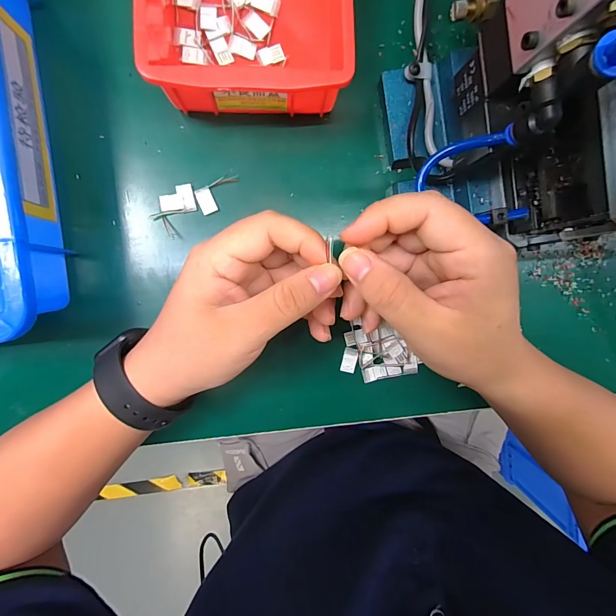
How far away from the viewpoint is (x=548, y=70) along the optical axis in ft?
0.541

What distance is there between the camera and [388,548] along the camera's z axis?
0.274 metres

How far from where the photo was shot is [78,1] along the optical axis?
0.259 meters

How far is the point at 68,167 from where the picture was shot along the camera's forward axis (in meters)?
0.269

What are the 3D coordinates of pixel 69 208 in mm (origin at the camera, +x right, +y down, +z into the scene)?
(-182, -76, 273)

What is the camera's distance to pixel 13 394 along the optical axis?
0.901 feet

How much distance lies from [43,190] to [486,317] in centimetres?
29.7

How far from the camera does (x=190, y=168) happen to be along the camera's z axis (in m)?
0.279

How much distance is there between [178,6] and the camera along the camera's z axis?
10.16 inches

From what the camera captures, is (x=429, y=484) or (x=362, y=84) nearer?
(x=362, y=84)

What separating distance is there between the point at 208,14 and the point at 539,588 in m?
0.464

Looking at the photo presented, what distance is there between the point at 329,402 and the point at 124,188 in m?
0.238

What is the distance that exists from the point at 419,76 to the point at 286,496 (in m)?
0.367

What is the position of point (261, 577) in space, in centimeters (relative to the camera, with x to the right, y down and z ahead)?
(-3.4, 19.3, 25.5)

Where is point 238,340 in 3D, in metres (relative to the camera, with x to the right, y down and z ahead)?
(-0.036, 0.017, 0.186)

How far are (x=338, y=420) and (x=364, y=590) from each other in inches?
4.52

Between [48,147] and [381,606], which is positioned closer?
[381,606]

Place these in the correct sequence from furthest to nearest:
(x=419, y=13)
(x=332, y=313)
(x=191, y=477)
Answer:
1. (x=191, y=477)
2. (x=419, y=13)
3. (x=332, y=313)

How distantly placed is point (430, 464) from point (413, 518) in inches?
3.98

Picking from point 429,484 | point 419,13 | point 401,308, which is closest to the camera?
point 401,308

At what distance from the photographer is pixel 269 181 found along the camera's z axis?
28.3cm

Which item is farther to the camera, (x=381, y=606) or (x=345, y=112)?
(x=345, y=112)

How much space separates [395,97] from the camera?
27.0 cm
